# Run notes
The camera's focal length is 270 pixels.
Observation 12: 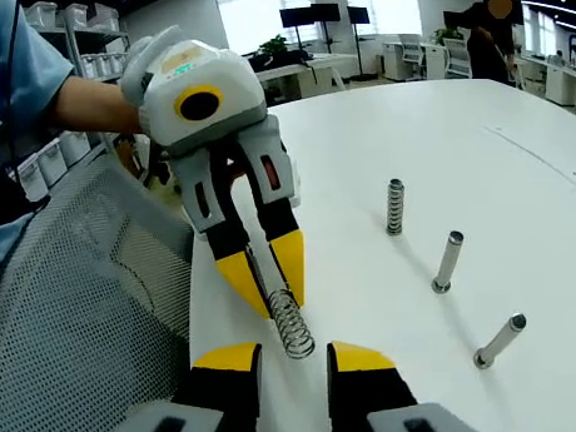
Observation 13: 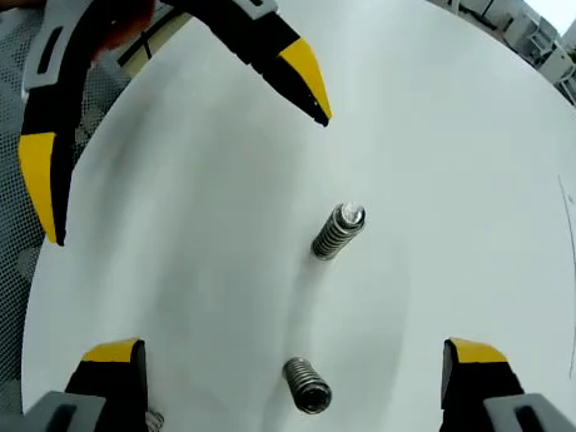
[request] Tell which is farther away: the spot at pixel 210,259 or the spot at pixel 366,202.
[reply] The spot at pixel 366,202
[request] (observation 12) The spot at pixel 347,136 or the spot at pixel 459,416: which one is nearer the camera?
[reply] The spot at pixel 459,416
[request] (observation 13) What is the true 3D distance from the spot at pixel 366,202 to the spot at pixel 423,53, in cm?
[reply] 27.1 centimetres
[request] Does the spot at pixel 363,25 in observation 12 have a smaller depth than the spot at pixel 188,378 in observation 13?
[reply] No
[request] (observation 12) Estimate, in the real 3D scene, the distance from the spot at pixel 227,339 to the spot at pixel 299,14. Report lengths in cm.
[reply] 459.7 centimetres
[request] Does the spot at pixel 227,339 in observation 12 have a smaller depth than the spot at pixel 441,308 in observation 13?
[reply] No
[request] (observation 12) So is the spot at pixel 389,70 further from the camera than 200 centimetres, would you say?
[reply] Yes
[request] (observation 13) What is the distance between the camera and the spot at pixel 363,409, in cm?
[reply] 12.9 centimetres
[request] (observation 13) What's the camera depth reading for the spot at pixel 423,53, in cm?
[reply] 27.9 centimetres
